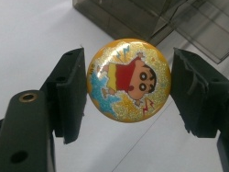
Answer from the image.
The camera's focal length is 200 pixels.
Measured across, the round glittery badge at pixel (129, 81) comes to 3.9 centimetres.
The round glittery badge at pixel (129, 81) lies at roughly 9.1 centimetres from the camera.
